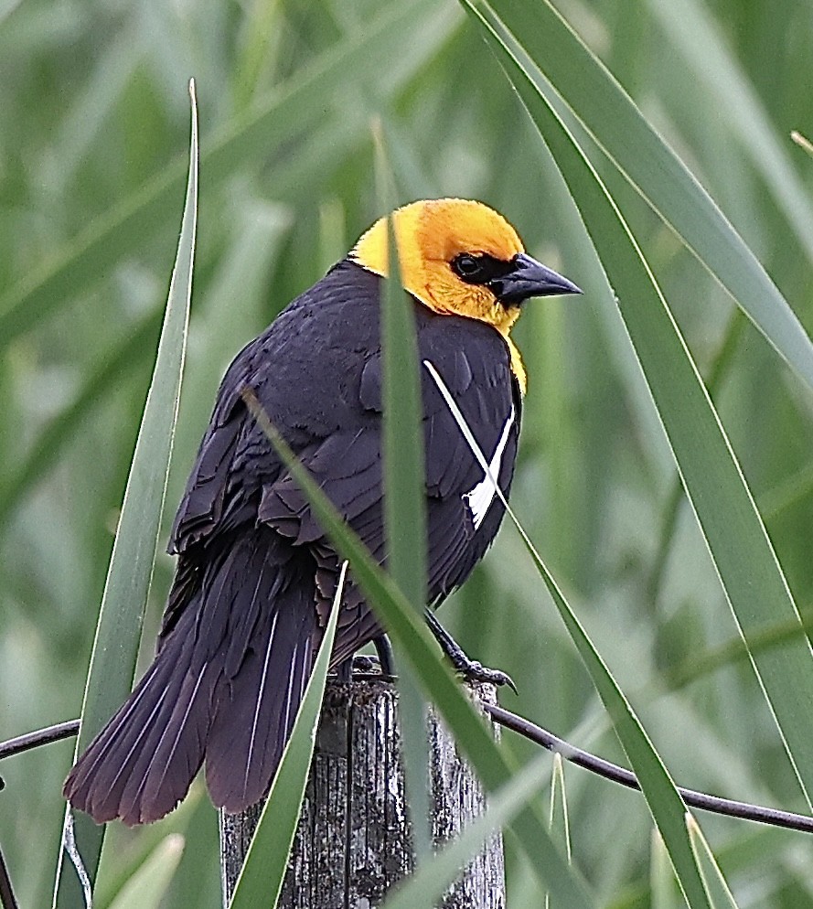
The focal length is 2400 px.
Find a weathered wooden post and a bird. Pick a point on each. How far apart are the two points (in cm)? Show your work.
Weathered wooden post: at (371, 811), depth ≈ 64.6 cm
Bird: at (274, 523), depth ≈ 75.2 cm
Difference in the image plane ≈ 8.1 cm
Depth difference = 75.2 - 64.6 = 10.6 cm
Total distance = sqrt(difference in the image plane^2 + depth difference^2) = sqrt(8.1^2 + 10.6^2) = 13.3 cm
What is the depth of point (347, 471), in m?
0.784
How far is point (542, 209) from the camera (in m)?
1.073
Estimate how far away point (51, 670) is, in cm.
105.9
